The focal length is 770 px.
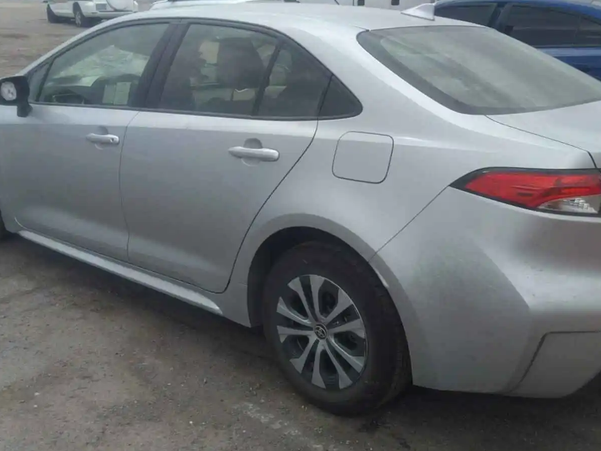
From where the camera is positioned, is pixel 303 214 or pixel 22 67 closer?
pixel 303 214

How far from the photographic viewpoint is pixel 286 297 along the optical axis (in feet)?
10.2

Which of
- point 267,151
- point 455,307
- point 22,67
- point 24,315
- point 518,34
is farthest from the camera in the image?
point 22,67

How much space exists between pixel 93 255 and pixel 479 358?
226 centimetres

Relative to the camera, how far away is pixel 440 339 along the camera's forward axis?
2657 mm

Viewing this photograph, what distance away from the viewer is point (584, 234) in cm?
245

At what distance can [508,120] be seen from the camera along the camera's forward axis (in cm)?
270

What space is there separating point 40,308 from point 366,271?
6.93ft

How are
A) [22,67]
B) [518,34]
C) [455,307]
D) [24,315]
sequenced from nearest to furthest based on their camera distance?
1. [455,307]
2. [24,315]
3. [518,34]
4. [22,67]

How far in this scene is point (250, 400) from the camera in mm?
3253

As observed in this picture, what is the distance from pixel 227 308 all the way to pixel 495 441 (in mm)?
1250

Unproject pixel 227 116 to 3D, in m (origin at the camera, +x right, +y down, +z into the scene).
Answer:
(-0.32, -0.48, 3.33)

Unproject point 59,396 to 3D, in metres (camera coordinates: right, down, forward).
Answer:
(-1.02, 0.72, 3.30)

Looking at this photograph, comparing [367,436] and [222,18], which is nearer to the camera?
[367,436]

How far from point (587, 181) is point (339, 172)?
2.90ft

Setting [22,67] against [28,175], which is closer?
[28,175]

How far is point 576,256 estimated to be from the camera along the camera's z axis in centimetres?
246

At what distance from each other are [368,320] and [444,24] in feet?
5.32

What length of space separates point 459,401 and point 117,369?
1522 millimetres

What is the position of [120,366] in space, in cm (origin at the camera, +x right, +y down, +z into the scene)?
(-82, 64, 354)

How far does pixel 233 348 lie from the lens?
3.71m

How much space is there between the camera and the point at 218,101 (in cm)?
340

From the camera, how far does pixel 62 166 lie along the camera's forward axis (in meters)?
4.07
